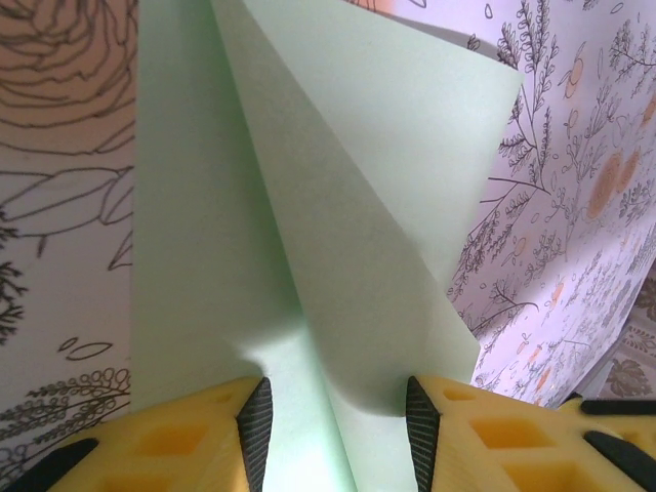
What's the image-vertical offset of the paper plane at (338, 185) from the gripper's line in the wrist camera?

1.9 inches up

How far to go forward till I'm level with the paper plane at (338, 185)?

0.3 inches

